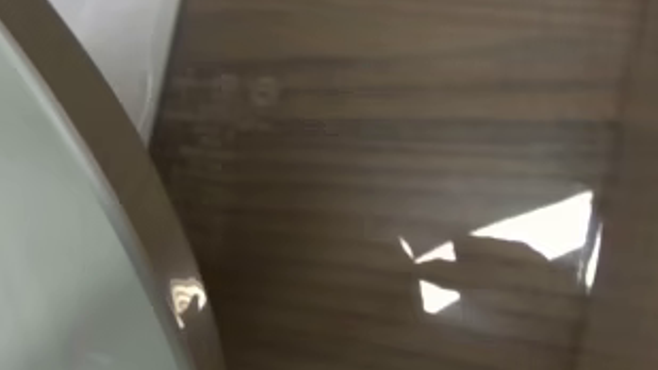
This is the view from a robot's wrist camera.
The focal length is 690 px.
How far is point (478, 71) from where the picture was taken?
21.6 cm
Find the real distance, not the image one, between point (222, 13) and point (478, 71).
8.8 cm
what depth is point (222, 13) at
23.8 cm
